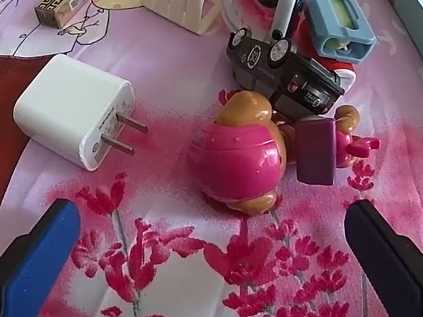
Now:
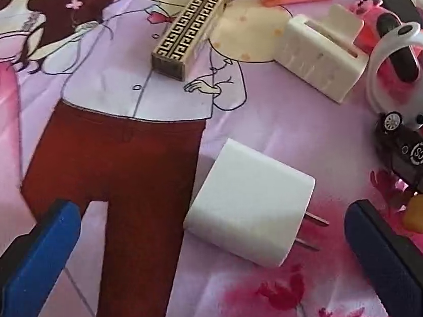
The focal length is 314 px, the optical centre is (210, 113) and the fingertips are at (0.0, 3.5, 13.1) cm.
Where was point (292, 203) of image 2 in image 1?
[97, 99]
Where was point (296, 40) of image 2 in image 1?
out of view
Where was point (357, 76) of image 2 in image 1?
[201, 0]
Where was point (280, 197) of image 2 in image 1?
[88, 95]
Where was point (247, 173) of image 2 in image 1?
[64, 77]
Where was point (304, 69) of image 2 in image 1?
[164, 7]
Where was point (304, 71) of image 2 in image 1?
[164, 9]
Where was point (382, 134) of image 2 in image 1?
[230, 52]
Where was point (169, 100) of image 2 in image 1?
[44, 42]
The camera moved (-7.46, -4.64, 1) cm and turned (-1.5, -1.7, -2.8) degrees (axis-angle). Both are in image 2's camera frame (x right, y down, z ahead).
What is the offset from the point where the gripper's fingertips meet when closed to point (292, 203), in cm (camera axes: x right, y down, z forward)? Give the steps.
Match in image 1: (97, 99)
Lens distortion: small
With the camera's turn undone = (97, 99) rotated by (1.5, 1.7, 2.8) degrees = (108, 86)
Disparity in x = 108 − 292 = -184 px
Pixels from centre = 108 − 210 = -102 px
Depth = (focal length × move right − pixels from centre × move ahead) / disparity = (314 × (-7.46) − (-102) × 1) / (-184) = (-2342.44 − (-102)) / (-184) = -2240.44 / (-184) = 12.2 cm
Right of the camera ≈ 3.4 cm
Down from the camera ≈ 3.7 cm
From the fingertips = (right, down, depth) − fingertips = (3.4, 3.7, 12.2) − (0.0, 3.5, 13.1) = (3.4, 0.2, -0.9) cm
Between the fingers? maybe
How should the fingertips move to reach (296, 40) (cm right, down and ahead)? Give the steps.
Match in image 1: out of view, so can't triangulate
Estimated depth ≈ 16.7 cm
Right of the camera ≈ 4.8 cm
Down from the camera ≈ -4.1 cm
From the fingertips = (right, down, depth) − fingertips = (4.8, -4.1, 16.7) − (0.0, 3.5, 13.1) = (4.8, -7.6, 3.6) cm
Between the fingers? no
